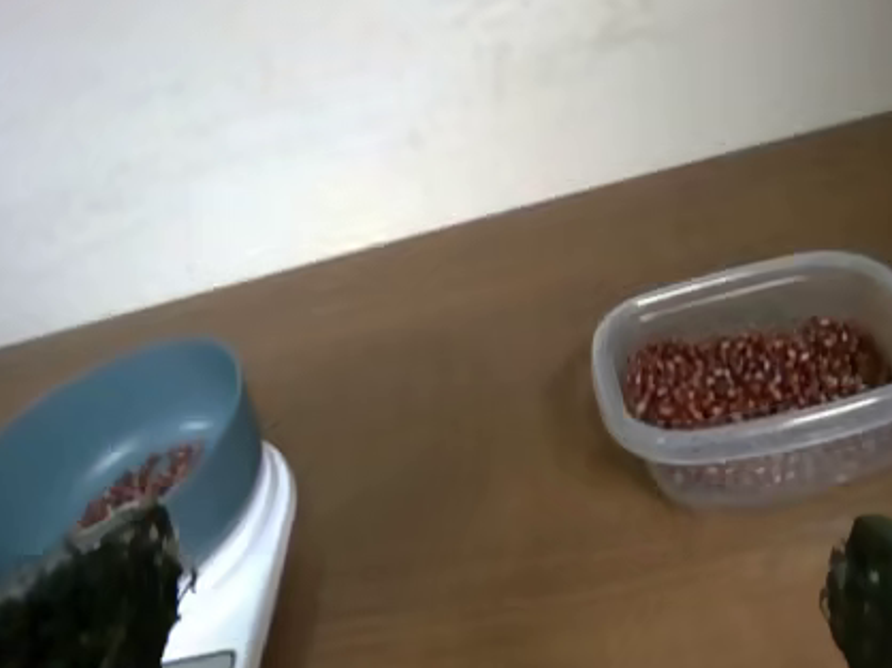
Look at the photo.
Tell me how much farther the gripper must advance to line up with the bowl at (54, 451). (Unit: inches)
10.5 inches along the approach axis.
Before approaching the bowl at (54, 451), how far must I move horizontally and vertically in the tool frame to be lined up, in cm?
To center the bowl at (54, 451) on the tool axis, the gripper moves 28.2 centimetres left and 19.3 centimetres down.
